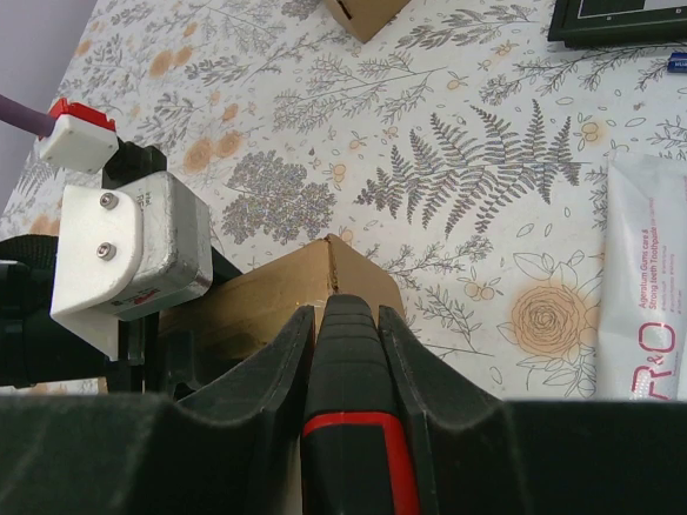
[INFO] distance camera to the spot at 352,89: 39.5 cm
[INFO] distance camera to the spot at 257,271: 26.0 cm
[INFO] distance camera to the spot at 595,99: 28.8 cm
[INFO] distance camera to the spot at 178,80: 53.8 cm
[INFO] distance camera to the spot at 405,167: 34.4 cm
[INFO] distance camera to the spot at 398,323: 12.5 cm
